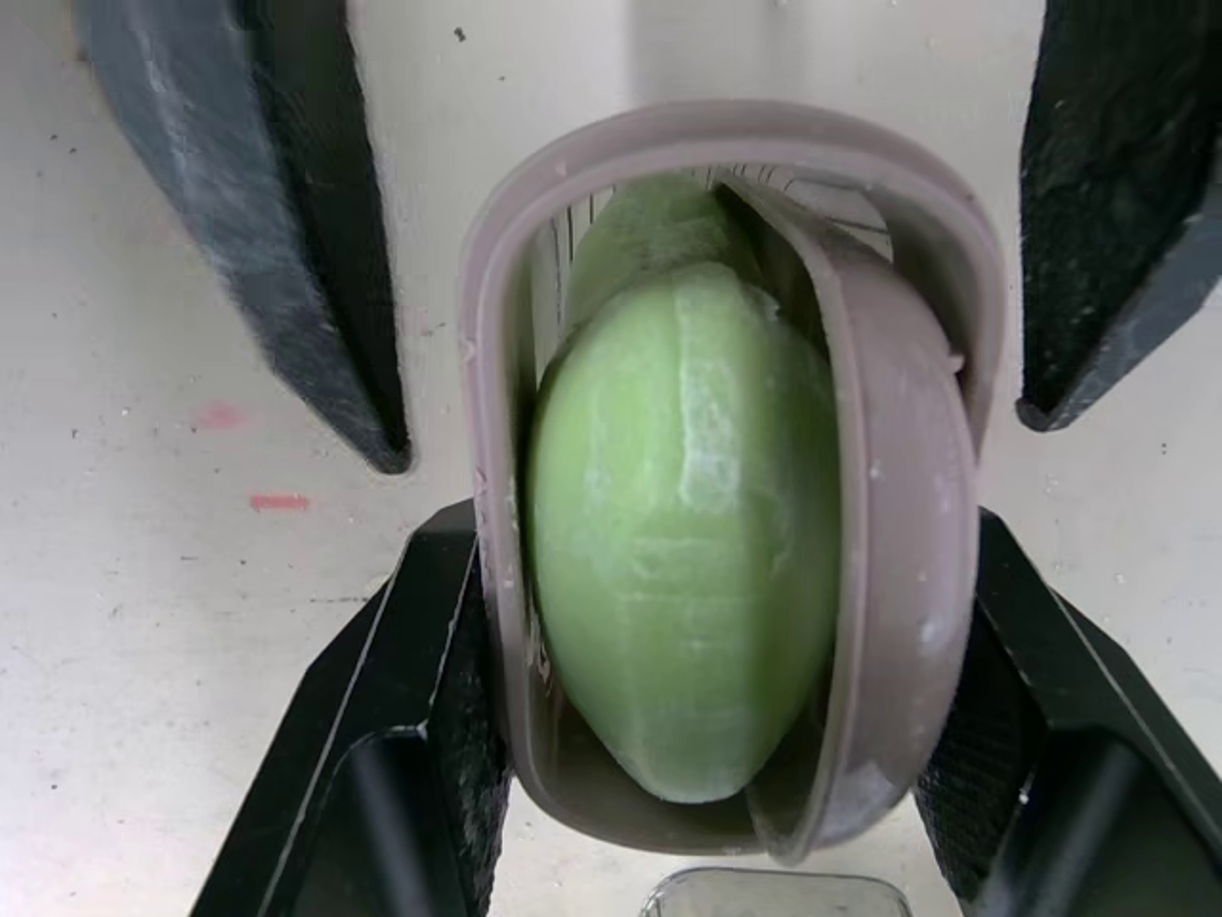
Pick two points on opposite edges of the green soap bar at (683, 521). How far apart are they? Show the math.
Physical size ≈ 4.4 cm
Endpoints: (683, 268), (683, 801)
Apparent size = 801 − 268 = 533 px
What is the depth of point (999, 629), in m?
0.065
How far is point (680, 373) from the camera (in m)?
0.054
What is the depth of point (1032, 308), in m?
0.079
